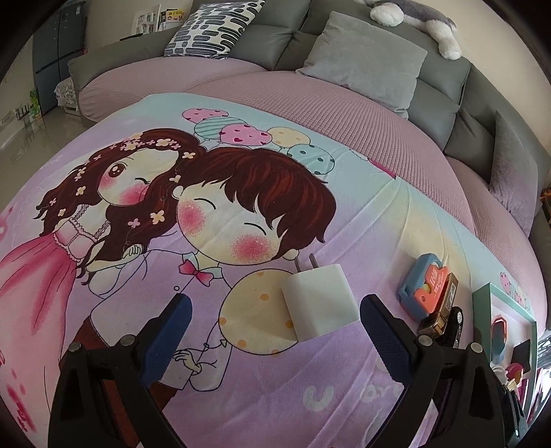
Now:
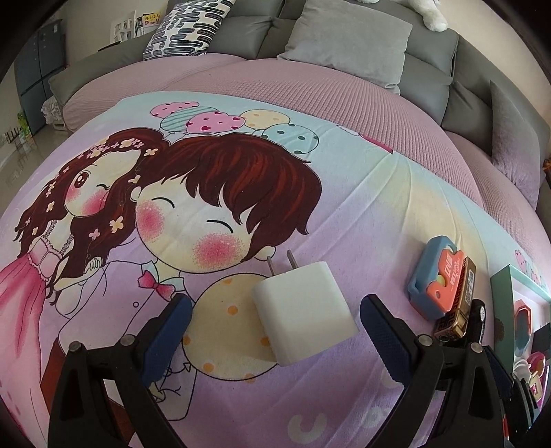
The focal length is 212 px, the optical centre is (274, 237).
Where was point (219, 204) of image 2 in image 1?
[254, 210]
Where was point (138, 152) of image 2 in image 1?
[176, 153]
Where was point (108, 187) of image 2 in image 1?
[148, 182]
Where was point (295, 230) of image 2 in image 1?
[315, 238]
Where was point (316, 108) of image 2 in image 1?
[331, 129]
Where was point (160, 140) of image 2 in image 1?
[196, 145]
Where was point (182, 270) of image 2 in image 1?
[220, 261]
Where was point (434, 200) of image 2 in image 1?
[427, 223]
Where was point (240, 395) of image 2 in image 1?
[267, 367]
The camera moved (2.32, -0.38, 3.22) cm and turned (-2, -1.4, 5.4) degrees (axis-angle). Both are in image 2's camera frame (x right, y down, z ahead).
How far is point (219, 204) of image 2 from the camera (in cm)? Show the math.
Match in image 1: (254, 210)
Lens distortion: small
Corrected for the turn = (254, 210) rotated by (2, 1.4, -5.4) degrees = (256, 204)
Shift in x = 256 - 219 = 37 px
Pixels from centre = 256 - 274 = -18 px
Depth = (focal length · move right - pixels from centre · move ahead) / shift = (212 · 2.32 - (-18) · 3.22) / 37 = (491.84 - (-57.96)) / 37 = 549.8 / 37 = 14.9 cm
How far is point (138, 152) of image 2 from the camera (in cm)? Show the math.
Match in image 1: (176, 153)
Lens distortion: too large to triangulate
Estimated depth ≈ 16.1 cm
